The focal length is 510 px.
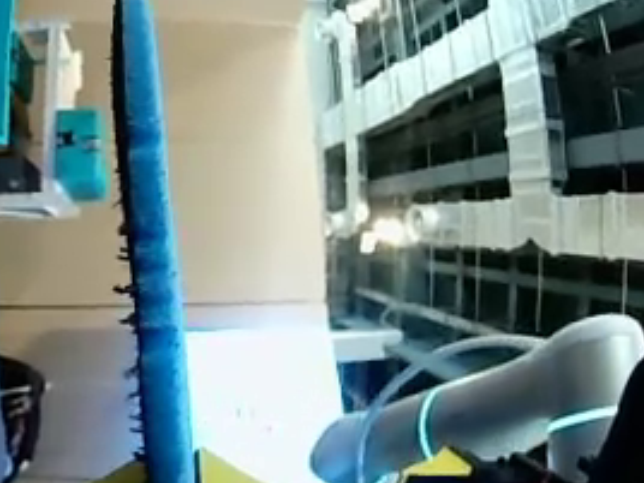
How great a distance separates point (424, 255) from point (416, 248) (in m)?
0.150

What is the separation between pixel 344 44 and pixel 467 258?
3245 millimetres

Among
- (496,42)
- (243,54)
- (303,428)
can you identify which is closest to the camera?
(303,428)

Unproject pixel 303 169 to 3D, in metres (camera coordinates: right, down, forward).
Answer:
(-0.085, -0.362, 2.562)

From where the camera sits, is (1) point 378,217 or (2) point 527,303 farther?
(1) point 378,217

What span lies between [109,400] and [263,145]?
4.698 ft

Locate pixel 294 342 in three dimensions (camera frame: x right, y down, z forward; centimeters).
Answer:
(-11.1, 42.9, 214.6)

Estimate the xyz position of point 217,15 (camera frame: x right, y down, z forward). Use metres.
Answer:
(-0.503, -1.217, 2.504)

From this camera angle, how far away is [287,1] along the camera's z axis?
2.546m

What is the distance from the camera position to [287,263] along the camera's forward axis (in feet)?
8.093

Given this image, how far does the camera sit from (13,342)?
1.974 meters

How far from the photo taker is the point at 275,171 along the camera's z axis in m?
2.509

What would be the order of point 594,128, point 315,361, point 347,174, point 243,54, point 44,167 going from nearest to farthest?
point 44,167 → point 315,361 → point 243,54 → point 594,128 → point 347,174

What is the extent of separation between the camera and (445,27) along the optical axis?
5167 millimetres

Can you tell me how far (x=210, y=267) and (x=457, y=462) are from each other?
2230 mm

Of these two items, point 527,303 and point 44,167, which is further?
point 527,303

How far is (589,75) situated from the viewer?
372.9 cm

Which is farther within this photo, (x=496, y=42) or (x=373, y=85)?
(x=373, y=85)

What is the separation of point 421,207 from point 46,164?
4636 millimetres

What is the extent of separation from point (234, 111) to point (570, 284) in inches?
134.70

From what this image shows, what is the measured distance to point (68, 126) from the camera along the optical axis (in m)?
1.730

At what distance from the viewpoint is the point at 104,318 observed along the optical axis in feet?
7.039

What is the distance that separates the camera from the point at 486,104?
16.022ft
